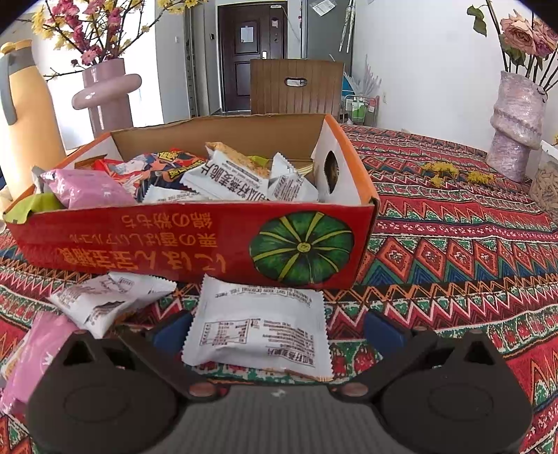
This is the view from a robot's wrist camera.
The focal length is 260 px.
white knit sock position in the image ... can't see any white knit sock
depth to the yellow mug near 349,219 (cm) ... not found
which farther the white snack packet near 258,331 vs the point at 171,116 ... point at 171,116
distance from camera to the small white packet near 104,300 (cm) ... 12.8
